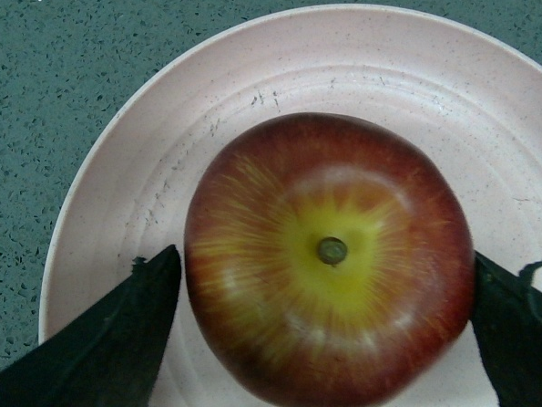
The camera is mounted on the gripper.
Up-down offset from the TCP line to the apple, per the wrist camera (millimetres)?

18 millimetres up

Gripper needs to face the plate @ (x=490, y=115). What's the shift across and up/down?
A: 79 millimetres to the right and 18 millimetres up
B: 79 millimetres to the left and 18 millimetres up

A: 79 millimetres to the right and 18 millimetres up

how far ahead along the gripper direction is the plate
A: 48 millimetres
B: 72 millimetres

B: 72 millimetres

